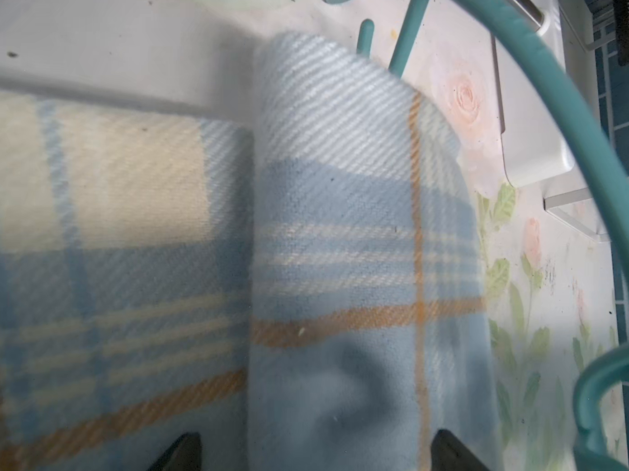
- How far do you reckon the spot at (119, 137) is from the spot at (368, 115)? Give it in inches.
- roughly 3.0 inches
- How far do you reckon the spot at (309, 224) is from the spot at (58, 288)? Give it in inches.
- roughly 2.7 inches
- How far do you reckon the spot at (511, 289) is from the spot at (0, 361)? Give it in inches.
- roughly 12.4 inches
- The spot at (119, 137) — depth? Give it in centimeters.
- 9.2 centimeters, roughly.
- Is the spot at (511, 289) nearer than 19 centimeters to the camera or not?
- no
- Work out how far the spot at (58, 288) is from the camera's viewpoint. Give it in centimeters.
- The depth is 7.8 centimeters.
